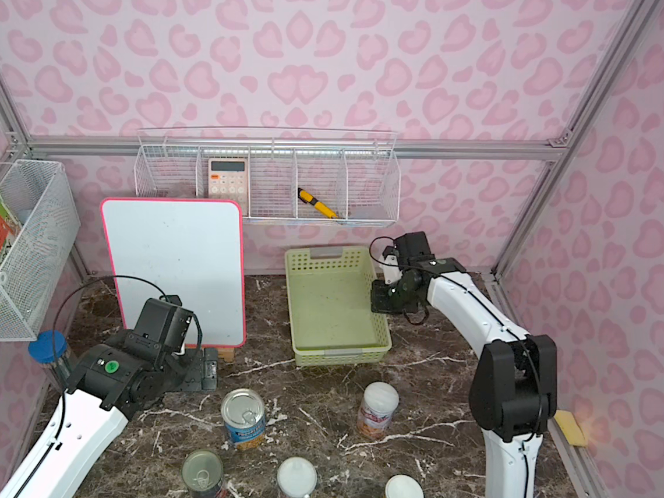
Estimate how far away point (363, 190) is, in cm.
105.9
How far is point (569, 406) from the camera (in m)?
1.010
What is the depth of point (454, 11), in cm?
79.7
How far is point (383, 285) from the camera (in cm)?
92.0
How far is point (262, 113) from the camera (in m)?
0.937
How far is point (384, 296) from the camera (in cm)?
91.5
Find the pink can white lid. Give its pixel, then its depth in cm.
(381, 398), 84.9 cm
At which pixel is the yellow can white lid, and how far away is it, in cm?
(297, 477), 73.8 cm
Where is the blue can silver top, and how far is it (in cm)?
(245, 428), 82.6 cm
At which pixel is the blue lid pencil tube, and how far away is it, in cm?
(44, 349), 83.2 cm
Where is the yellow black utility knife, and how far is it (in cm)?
(308, 197), 100.4 cm
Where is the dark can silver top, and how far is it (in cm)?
(201, 470), 77.7 cm
